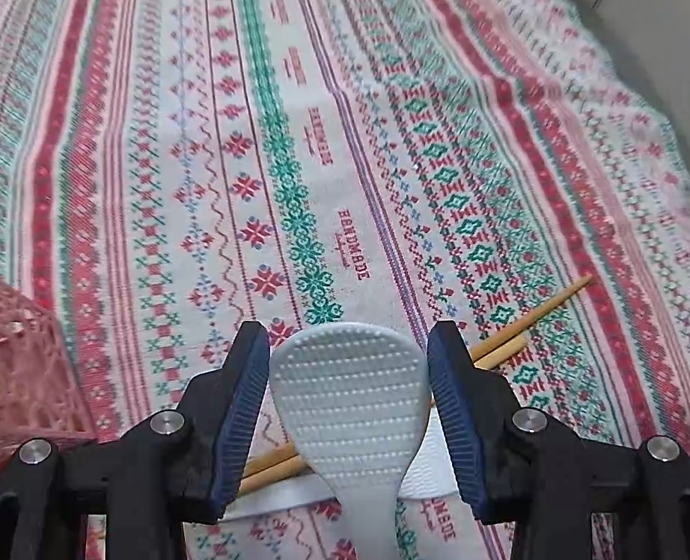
<question>Compared with the surface at (x=34, y=495), is the surface at (x=65, y=69) closer to the camera? (yes/no)</question>
<answer>no</answer>
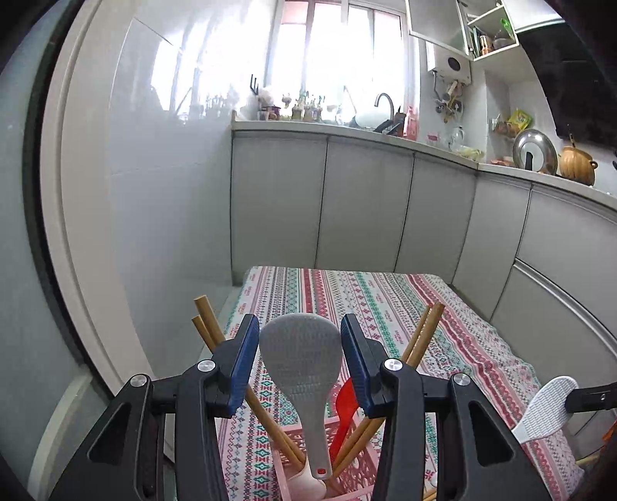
<question>Compared with the surface at (x=376, y=68), is the surface at (x=233, y=342) closer to the camera? (yes/no)</question>
<answer>yes</answer>
